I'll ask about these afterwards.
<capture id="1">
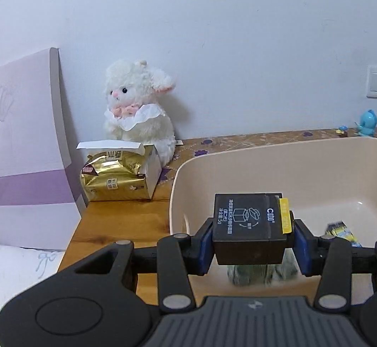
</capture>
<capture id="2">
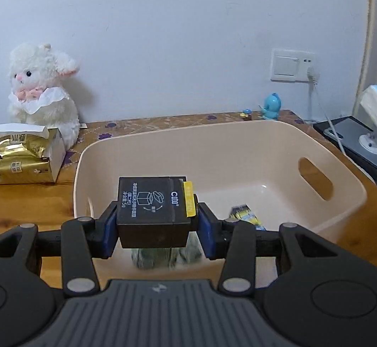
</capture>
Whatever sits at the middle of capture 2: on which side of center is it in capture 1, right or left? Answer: Right
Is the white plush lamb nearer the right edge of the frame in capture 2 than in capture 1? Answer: No
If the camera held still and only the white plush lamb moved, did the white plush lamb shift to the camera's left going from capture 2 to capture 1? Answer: No
